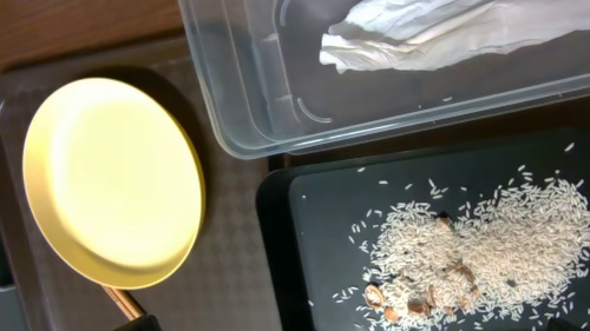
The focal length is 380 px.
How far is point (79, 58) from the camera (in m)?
0.335
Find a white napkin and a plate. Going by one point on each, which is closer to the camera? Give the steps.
White napkin: at (469, 28), depth ≈ 24.2 cm
Plate: at (113, 183), depth ≈ 35.0 cm
Comparison: 24.2 < 35.0
Answer: white napkin
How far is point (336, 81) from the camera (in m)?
0.286
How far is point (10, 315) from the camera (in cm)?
38.7
